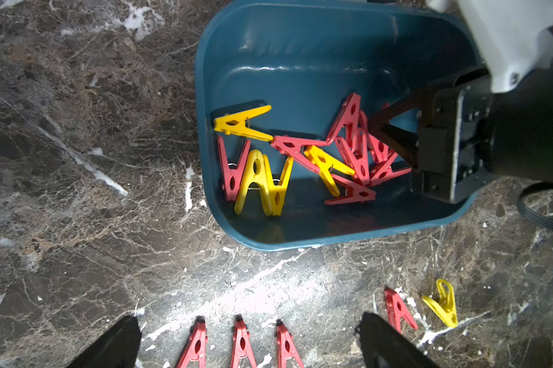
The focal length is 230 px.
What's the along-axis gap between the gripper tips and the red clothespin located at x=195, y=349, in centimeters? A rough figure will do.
7 cm

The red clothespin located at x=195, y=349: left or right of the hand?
Left

